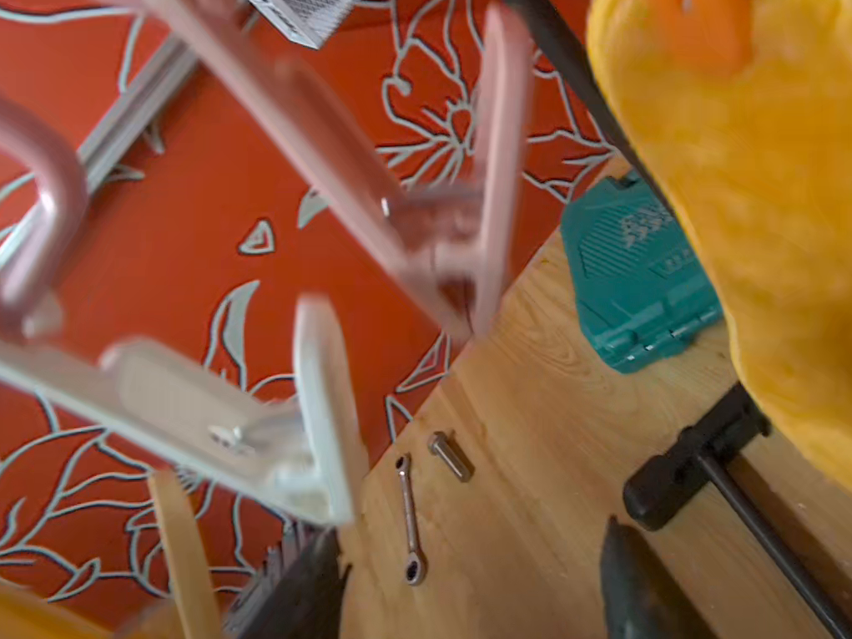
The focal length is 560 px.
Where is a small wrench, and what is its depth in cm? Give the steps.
Position in the image: (413, 538)
Edges: (406, 453), (416, 585)
Size in pixels = √((416 − 406)² + (585 − 453)²) = 132 px
True size ≈ 13.0 cm
Depth = focal length × true size ÷ size in pixels = 560 × 13.0 ÷ 132 = 55.2 cm
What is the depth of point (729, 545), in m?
0.367
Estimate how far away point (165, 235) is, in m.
0.577
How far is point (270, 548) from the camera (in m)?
0.726
